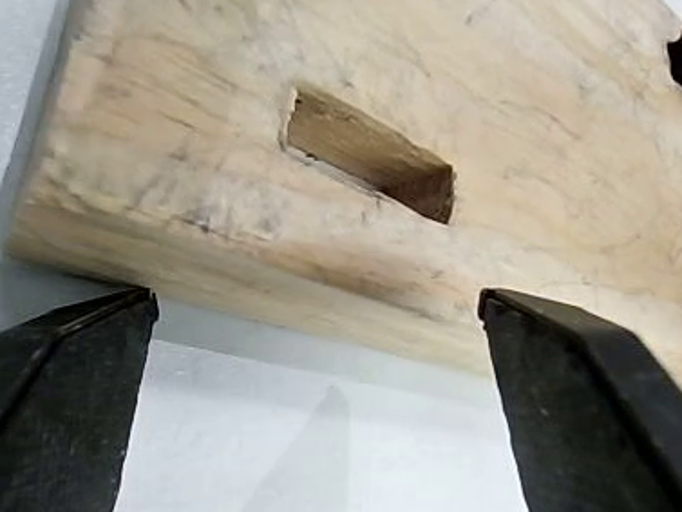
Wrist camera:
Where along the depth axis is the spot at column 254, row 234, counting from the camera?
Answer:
approx. 8.4cm
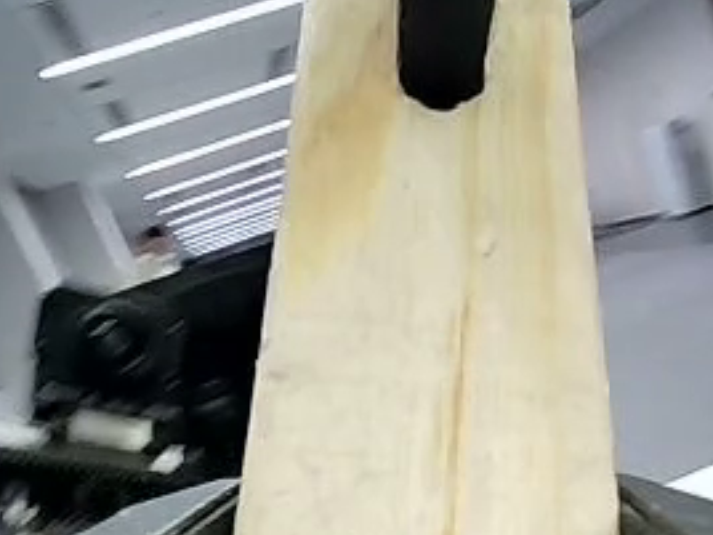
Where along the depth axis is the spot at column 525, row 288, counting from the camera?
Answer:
approx. 9.6cm
